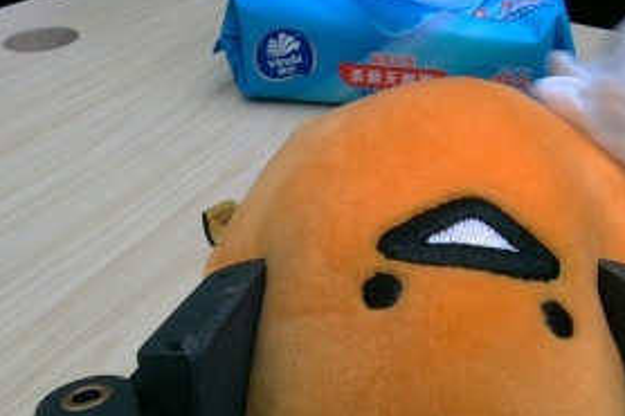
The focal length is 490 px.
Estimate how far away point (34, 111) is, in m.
0.29
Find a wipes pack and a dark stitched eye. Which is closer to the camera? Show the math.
Wipes pack: at (327, 46), depth ~ 27.0 cm
Dark stitched eye: at (383, 286), depth ~ 7.9 cm
Compare the depths: 7.9 < 27.0
Closer to the camera: dark stitched eye
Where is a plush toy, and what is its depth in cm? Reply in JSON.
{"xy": [435, 212], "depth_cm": 8.5}
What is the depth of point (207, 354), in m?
0.07
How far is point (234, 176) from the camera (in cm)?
24.8
